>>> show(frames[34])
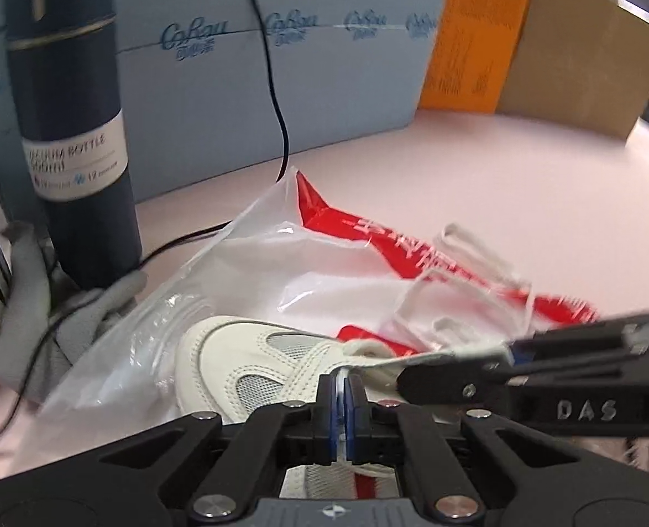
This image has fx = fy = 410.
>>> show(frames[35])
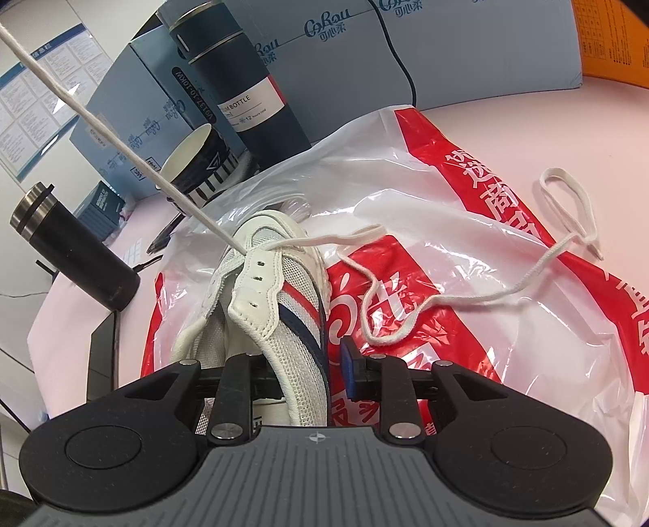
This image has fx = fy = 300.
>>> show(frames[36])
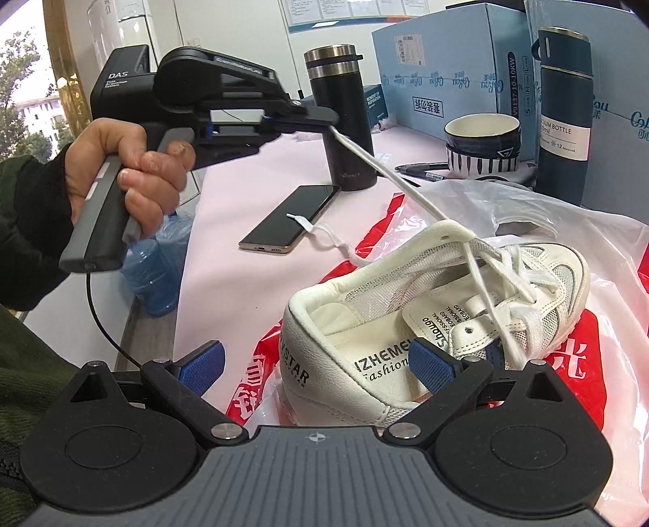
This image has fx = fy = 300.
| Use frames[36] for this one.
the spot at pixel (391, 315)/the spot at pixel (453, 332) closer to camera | The spot at pixel (453, 332) |
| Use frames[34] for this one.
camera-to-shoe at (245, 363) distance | 18.7 cm |
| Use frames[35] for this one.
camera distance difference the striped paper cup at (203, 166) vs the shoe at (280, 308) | 21.9 cm |
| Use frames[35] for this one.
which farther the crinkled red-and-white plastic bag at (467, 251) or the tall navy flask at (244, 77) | The tall navy flask |
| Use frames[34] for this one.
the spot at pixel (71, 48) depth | 16.0 cm |
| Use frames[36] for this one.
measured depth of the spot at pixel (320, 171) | 52.6 cm |
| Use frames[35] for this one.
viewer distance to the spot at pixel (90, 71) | 146.5 cm |
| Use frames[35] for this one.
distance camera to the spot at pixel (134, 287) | 37.0 cm |
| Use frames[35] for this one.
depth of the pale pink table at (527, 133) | 21.8 cm |
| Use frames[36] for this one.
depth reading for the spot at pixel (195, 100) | 17.7 cm |
